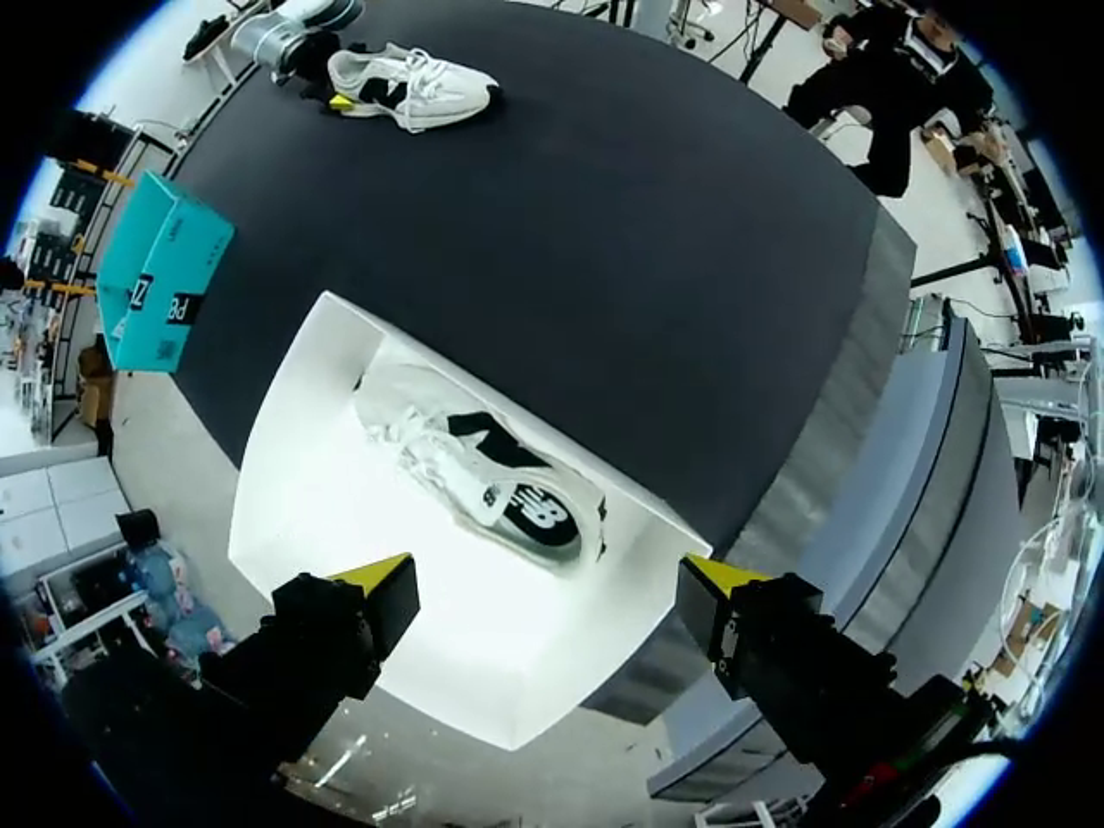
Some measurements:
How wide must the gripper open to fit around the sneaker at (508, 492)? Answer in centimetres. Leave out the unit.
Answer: 9.0
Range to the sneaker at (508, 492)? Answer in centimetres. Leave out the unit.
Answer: 31.5
